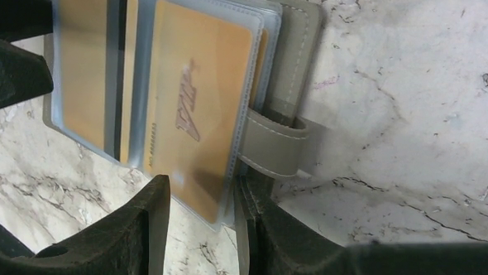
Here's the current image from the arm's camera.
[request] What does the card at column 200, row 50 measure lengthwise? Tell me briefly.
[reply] My estimate is 3.4 inches.
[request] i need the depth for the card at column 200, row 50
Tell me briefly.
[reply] Somewhere near 5.6 inches.
